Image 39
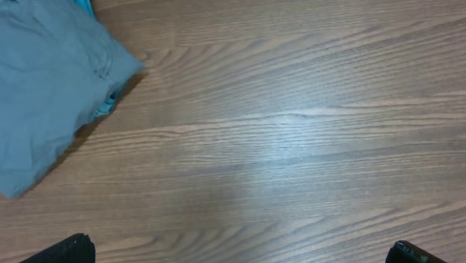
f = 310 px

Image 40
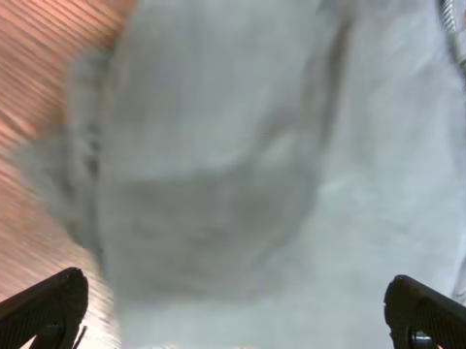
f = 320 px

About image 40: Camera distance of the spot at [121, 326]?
0.186 meters

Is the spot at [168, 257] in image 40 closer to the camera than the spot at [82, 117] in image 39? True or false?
true

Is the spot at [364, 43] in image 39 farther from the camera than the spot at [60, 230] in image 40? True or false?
true

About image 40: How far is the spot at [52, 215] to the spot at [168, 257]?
0.113 meters

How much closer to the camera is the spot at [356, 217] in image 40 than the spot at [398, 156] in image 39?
0.287 meters

